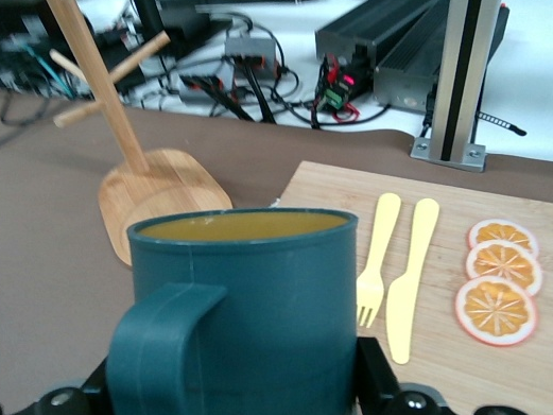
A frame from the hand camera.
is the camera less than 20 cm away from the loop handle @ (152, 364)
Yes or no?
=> Yes
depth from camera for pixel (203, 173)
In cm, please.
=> 51.2 cm
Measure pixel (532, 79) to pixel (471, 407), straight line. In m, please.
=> 0.510 m
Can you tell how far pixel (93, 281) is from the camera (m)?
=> 0.427 m
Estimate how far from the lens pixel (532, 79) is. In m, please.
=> 0.593 m
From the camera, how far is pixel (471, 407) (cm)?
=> 27.9 cm
